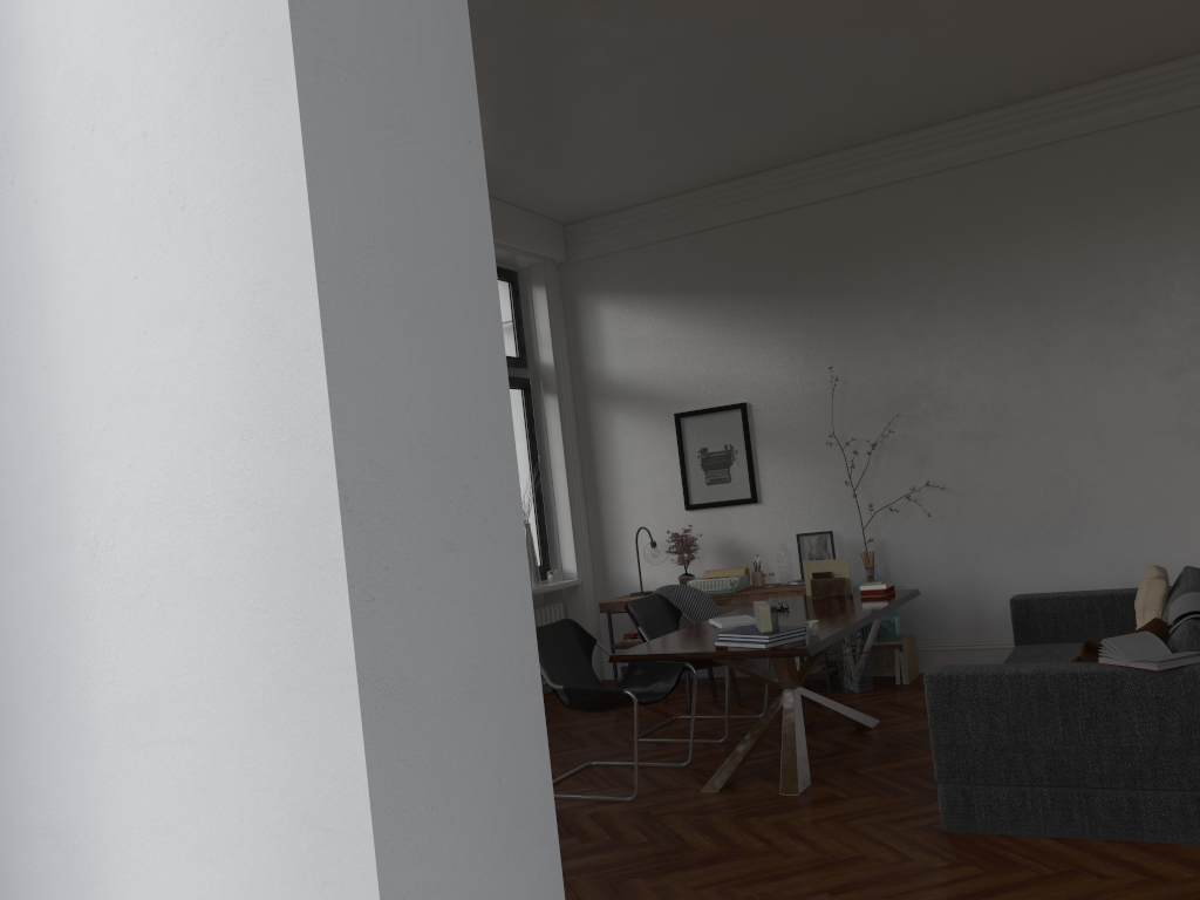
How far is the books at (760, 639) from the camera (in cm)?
493.0
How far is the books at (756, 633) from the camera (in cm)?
493.3
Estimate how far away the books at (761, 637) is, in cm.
493.2
